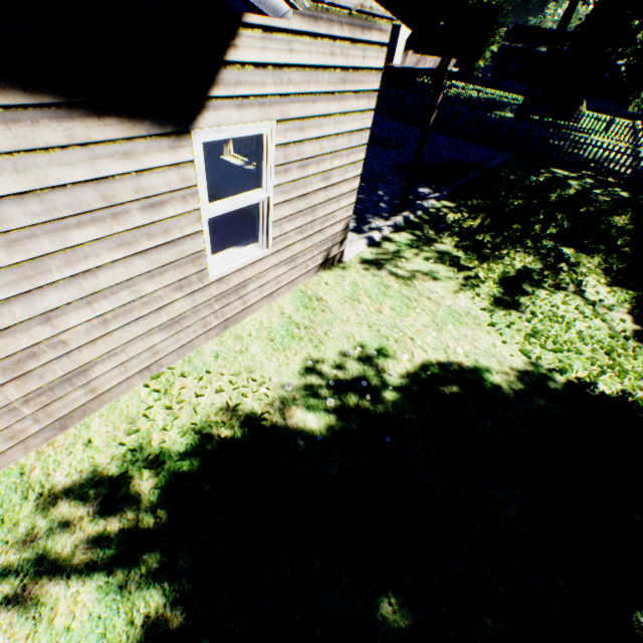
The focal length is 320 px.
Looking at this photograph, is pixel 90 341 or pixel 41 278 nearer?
pixel 41 278

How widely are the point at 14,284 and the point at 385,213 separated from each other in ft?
25.1

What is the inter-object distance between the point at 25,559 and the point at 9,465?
2.93 ft

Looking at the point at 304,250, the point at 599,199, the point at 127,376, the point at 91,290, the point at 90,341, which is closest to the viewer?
the point at 91,290

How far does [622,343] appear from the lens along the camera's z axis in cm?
560

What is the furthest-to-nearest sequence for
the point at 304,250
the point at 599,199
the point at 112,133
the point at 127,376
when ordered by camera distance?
the point at 599,199, the point at 304,250, the point at 127,376, the point at 112,133

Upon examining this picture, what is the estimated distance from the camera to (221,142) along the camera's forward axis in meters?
6.70

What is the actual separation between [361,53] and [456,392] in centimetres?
446

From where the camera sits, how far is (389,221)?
7969 mm

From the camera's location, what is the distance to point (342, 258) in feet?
21.0

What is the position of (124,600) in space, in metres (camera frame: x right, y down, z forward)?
(-1.50, 2.12, 2.45)

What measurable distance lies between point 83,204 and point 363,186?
8.44 metres

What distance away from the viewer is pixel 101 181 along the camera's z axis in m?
2.42

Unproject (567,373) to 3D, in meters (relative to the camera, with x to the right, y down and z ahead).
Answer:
(3.76, 0.79, 4.93)

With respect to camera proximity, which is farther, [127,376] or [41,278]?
[127,376]

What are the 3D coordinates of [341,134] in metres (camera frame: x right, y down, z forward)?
(0.27, -2.57, 4.41)

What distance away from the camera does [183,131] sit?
107 inches

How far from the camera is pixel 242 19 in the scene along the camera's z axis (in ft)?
8.65

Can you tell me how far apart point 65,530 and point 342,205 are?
5.21 meters

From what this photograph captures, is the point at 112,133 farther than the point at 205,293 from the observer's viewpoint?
No

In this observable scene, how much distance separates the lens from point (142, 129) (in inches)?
96.8

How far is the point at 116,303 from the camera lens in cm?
302

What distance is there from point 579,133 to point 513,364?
28.8m
